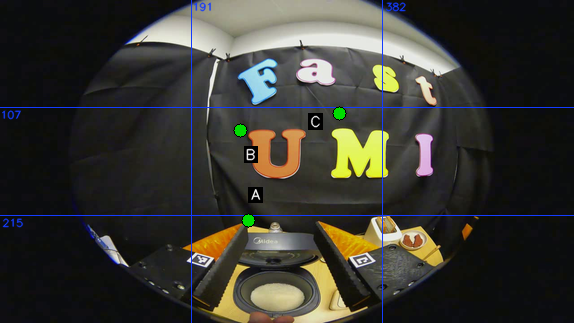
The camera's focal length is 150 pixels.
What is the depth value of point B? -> 78.6 centimetres
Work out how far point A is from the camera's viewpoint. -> 81.8 centimetres
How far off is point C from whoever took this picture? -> 67.9 centimetres
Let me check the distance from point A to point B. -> 62.7 centimetres
